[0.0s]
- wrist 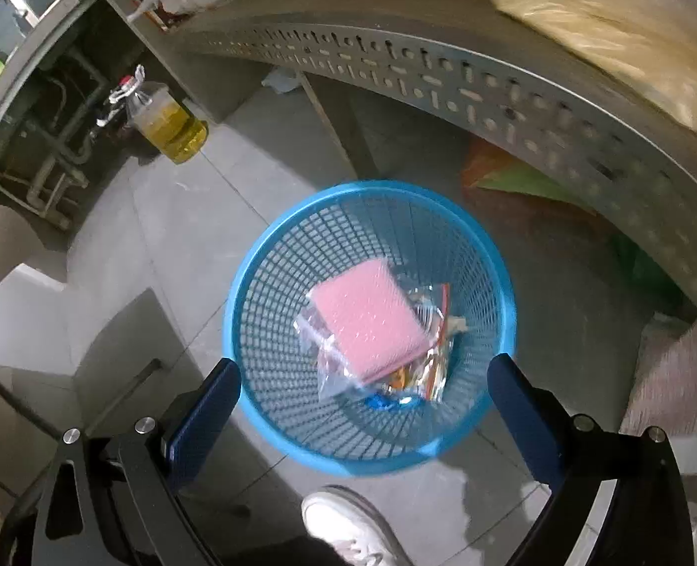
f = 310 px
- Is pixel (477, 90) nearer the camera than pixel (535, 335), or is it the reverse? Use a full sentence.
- Comparing pixel (477, 90) with pixel (535, 335), the nearer to the camera is pixel (477, 90).
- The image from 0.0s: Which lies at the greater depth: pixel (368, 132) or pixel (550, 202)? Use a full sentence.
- Between pixel (368, 132) and pixel (550, 202), the greater distance from the camera belongs to pixel (368, 132).
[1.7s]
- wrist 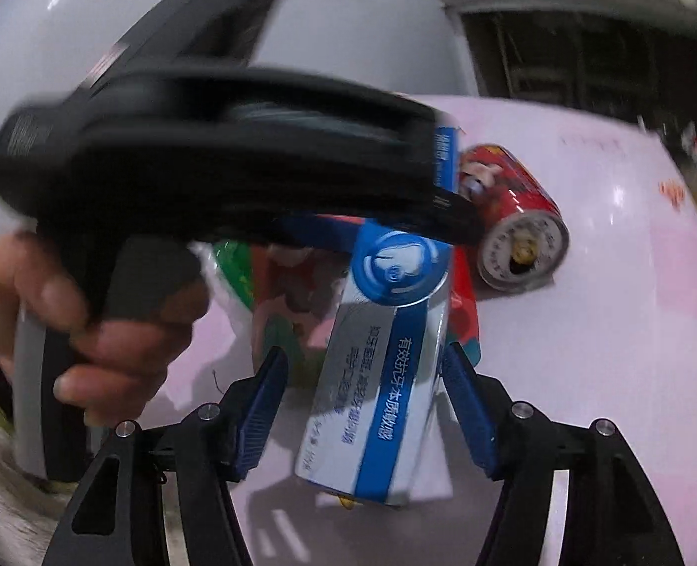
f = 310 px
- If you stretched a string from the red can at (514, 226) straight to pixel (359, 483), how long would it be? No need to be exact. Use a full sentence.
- The red can at (514, 226) and pixel (359, 483) are 16 cm apart.
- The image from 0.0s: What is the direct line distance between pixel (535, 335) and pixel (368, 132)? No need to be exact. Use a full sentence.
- The direct distance between pixel (535, 335) and pixel (368, 132) works out to 49 cm.
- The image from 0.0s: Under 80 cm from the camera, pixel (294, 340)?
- Yes
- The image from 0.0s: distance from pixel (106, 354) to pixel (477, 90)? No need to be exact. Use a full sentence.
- Pixel (106, 354) and pixel (477, 90) sit about 99 cm from each other.
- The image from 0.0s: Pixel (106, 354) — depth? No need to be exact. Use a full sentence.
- The distance between the camera and pixel (106, 354) comes out to 66 cm.
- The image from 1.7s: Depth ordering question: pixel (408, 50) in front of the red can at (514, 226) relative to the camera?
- No
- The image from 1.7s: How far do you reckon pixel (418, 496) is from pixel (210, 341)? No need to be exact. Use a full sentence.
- Going straight from pixel (418, 496) to pixel (210, 341) covers 22 cm.
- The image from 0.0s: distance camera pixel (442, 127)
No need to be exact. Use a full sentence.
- Pixel (442, 127) lies at roughly 52 cm from the camera.
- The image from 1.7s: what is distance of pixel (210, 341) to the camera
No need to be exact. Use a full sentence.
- Seen from the camera, pixel (210, 341) lies at a depth of 26 cm.
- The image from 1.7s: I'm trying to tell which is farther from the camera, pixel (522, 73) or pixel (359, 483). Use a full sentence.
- Of the two, pixel (522, 73) and pixel (359, 483), the farther is pixel (522, 73).
